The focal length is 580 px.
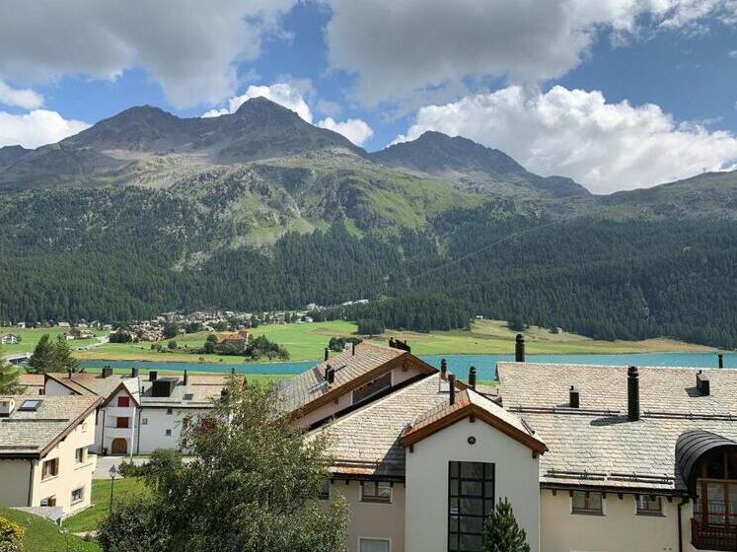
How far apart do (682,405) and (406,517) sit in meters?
13.6

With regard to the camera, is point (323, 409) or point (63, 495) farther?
point (63, 495)

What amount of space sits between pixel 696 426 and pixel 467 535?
10.7 m

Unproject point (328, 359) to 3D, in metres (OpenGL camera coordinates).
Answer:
(-3.22, -6.69, -46.37)

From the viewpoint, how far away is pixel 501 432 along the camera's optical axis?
20.7 metres

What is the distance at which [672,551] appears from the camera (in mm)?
20376

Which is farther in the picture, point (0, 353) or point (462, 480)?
point (0, 353)

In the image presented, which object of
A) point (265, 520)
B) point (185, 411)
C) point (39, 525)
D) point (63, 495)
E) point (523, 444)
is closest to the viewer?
point (265, 520)

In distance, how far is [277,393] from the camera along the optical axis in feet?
64.3

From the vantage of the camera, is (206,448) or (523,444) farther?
(523,444)

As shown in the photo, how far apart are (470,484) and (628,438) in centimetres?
698

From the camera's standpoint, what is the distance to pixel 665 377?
28530 mm

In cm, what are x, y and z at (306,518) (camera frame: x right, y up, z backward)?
(-177, -696, -1661)

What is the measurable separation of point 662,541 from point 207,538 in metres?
15.7

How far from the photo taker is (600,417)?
80.1 feet

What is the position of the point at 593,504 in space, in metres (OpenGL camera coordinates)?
(8.18, -8.33, -21.04)

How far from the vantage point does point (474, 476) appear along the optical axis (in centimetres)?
2085

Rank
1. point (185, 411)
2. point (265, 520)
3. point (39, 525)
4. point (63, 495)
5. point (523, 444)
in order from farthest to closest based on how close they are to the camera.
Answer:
point (185, 411) → point (63, 495) → point (39, 525) → point (523, 444) → point (265, 520)

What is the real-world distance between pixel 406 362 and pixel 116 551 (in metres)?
16.9

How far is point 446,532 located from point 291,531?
23.6ft

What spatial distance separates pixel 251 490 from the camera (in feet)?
52.9

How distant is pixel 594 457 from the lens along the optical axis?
856 inches

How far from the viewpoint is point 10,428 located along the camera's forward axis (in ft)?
114
